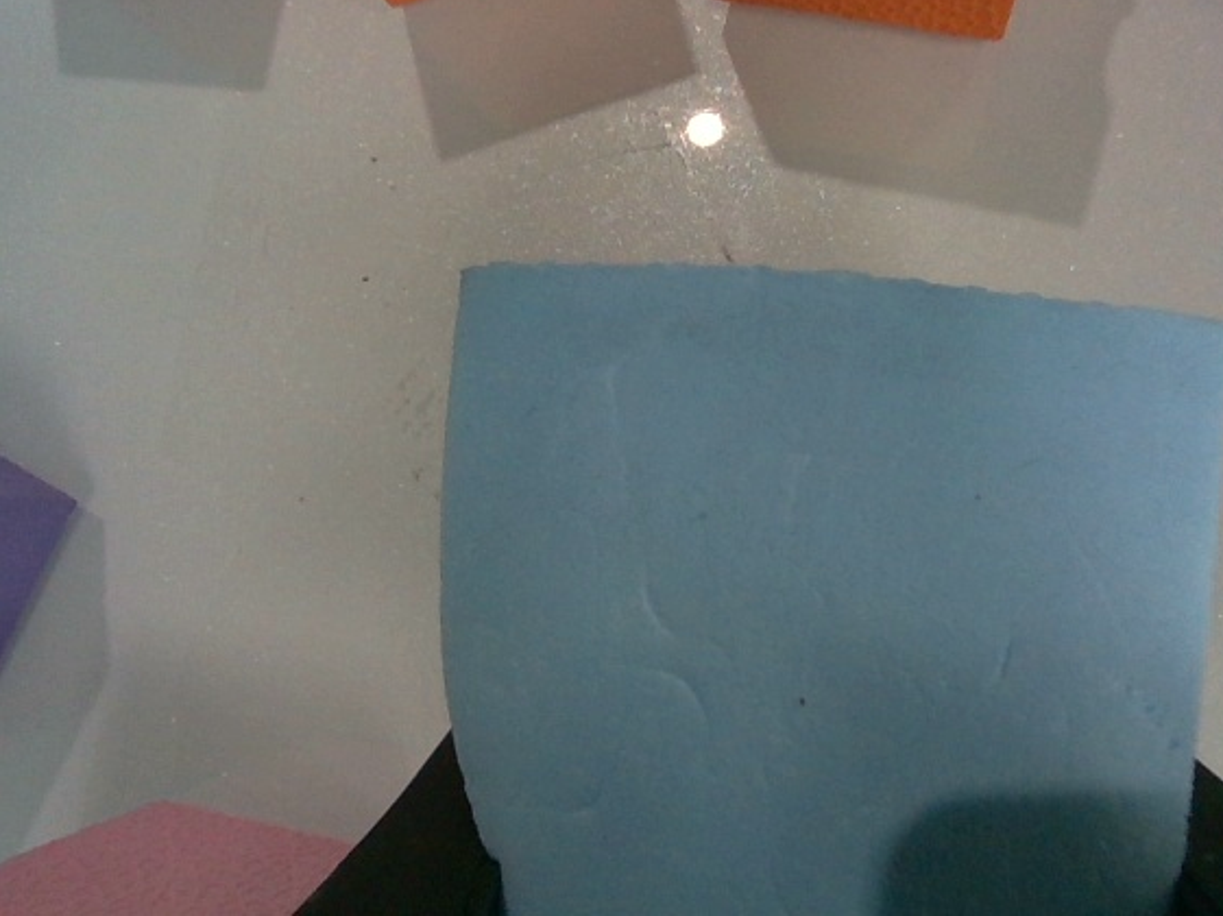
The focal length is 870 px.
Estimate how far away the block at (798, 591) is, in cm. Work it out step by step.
Real size ≈ 5.5 cm
Edge pixels: (443, 591), (1208, 591)
Size in pixels = 1208 − 443 = 765 px
Depth = focal length × real size ÷ size in pixels = 870 × 5.5 ÷ 765 = 6.3 cm
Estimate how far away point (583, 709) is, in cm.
6.3
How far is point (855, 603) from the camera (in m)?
0.061
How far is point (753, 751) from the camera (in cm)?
6.2
